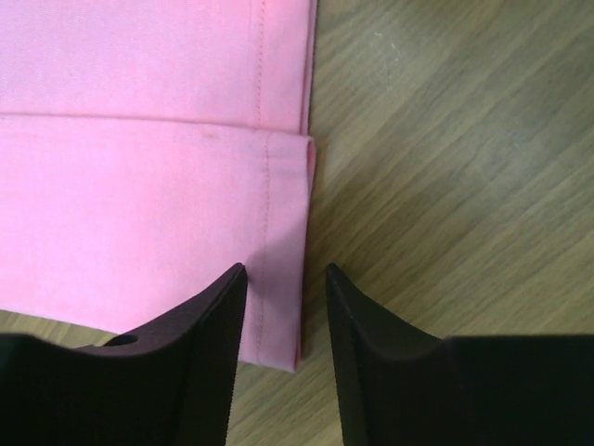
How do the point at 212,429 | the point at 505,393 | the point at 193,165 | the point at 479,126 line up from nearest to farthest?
the point at 505,393 < the point at 212,429 < the point at 479,126 < the point at 193,165

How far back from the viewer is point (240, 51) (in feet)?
0.459

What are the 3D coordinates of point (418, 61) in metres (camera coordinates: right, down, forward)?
(0.042, -0.059, 0.127)

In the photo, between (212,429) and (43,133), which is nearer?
(212,429)

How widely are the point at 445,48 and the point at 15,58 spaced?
0.606ft

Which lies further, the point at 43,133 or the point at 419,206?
the point at 43,133

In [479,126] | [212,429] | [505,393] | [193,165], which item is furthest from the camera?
[193,165]

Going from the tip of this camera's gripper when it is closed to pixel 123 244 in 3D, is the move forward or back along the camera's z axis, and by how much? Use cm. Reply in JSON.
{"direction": "forward", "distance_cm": 2.5}

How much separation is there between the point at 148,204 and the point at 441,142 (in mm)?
127

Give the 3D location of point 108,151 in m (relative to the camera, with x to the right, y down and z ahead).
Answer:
(-0.087, -0.035, 0.164)

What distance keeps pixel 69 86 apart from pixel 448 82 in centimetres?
16.0

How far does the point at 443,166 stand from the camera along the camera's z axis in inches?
5.26

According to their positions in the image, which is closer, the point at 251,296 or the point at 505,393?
the point at 505,393

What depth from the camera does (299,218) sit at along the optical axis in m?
0.151

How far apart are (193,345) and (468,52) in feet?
0.412

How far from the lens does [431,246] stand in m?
0.142

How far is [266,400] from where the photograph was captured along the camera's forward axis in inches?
6.97

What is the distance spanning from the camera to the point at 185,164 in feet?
0.514

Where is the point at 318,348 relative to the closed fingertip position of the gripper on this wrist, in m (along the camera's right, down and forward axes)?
(0.014, 0.038, 0.014)

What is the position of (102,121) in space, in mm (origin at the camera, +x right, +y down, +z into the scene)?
(-88, -48, 161)

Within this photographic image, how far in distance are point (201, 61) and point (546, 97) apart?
4.98 inches

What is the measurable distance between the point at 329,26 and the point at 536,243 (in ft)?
0.360

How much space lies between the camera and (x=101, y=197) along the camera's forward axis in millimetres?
171

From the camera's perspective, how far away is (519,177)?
5.07 inches

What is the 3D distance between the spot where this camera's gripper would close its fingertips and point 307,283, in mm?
14

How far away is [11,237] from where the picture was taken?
0.190 metres

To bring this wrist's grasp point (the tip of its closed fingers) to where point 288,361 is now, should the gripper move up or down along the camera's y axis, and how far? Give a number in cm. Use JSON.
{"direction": "down", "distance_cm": 4.5}
